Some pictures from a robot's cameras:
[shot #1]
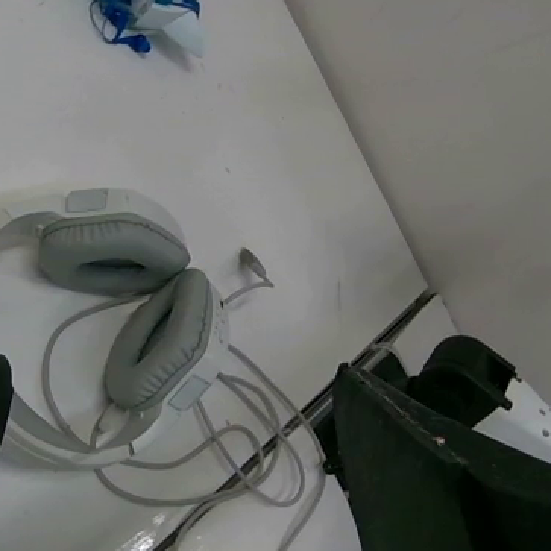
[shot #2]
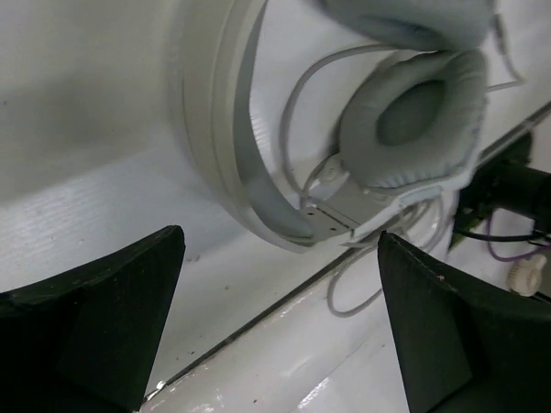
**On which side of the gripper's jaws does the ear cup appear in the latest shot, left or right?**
right

